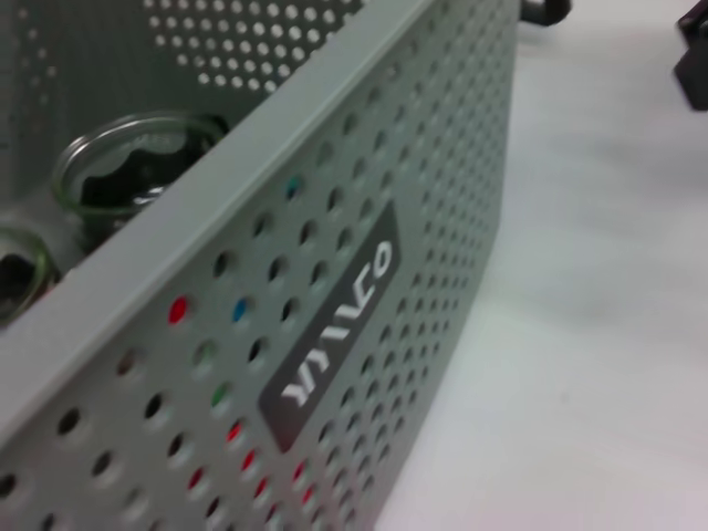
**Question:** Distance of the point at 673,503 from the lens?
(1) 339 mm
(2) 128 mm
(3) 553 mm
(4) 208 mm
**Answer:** 4

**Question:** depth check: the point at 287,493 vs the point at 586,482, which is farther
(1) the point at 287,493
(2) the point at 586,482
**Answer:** 2

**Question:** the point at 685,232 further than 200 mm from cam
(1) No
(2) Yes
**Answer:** 2

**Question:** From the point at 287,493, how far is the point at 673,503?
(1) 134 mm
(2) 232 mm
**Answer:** 1

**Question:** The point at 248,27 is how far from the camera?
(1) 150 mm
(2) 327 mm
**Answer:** 2

